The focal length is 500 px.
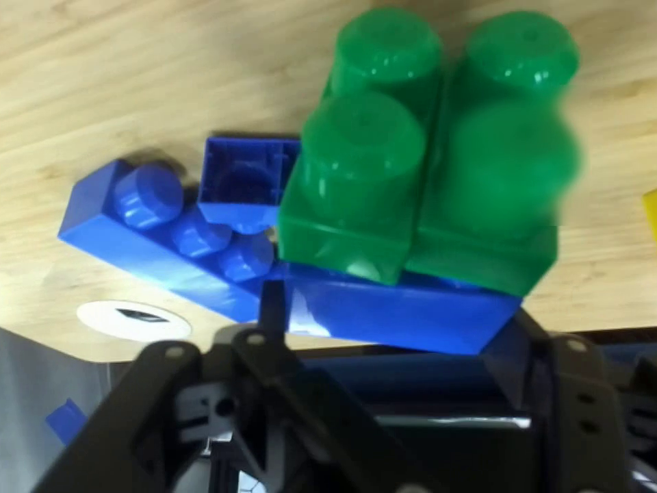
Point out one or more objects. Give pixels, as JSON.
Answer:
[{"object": "bright blue block", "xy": [400, 315]}, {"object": "bright green block", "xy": [440, 157]}]

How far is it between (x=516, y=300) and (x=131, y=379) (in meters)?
0.098

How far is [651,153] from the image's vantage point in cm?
21.5

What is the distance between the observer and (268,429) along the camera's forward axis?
10.3 centimetres

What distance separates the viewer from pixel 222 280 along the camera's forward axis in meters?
0.258

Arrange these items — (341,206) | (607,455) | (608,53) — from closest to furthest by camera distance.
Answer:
(607,455) < (341,206) < (608,53)

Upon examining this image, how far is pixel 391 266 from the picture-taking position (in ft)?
0.395

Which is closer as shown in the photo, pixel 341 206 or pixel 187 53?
pixel 341 206

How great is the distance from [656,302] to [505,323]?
254mm

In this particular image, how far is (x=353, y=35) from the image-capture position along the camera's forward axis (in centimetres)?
13.2

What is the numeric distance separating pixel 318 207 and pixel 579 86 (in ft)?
0.409

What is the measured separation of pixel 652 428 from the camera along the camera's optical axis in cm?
12.0

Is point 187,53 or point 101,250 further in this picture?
point 101,250

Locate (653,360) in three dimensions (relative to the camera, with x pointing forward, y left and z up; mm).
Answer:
(121, -75, -26)

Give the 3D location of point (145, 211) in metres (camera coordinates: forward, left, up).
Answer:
(0.210, 0.078, 0.015)

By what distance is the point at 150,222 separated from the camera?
0.215 m

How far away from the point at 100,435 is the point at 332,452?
41 millimetres

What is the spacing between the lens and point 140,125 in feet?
0.688
